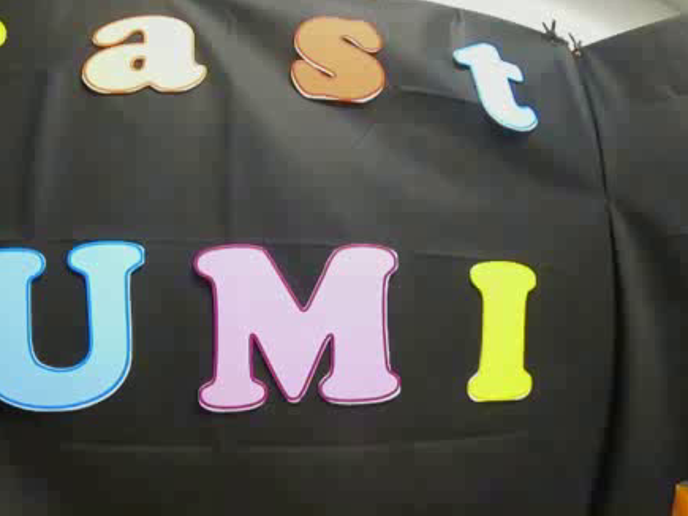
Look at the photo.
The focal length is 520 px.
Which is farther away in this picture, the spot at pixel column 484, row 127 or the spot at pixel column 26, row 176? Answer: the spot at pixel column 484, row 127
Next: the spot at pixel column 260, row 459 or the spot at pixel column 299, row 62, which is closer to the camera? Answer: the spot at pixel column 260, row 459
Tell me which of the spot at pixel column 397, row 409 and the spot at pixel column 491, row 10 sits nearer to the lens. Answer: the spot at pixel column 397, row 409
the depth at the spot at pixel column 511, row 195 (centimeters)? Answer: 102.1 cm
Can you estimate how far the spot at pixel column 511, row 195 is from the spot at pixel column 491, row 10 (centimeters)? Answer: 61.2 cm
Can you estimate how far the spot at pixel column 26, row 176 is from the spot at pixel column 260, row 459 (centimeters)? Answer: 70.6 cm
